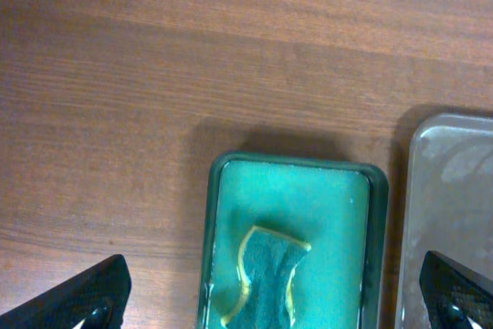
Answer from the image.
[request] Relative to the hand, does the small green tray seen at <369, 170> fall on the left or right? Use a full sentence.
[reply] With the gripper as reference, the small green tray seen at <369, 170> sits to the right.
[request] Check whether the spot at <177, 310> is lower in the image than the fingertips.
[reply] Yes.
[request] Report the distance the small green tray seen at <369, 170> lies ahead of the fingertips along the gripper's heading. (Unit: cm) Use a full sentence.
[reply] To be level with the small green tray seen at <369, 170>, the gripper must still advance 22.0cm.
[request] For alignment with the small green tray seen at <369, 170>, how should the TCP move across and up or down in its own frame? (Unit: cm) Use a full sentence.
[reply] Aligning the claw with the small green tray seen at <369, 170> in gripper coordinates takes 10.1cm to the right and 7.6cm down.
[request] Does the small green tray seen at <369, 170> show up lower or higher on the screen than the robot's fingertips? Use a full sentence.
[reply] In the picture, the small green tray seen at <369, 170> appears higher than the robot's fingertips.
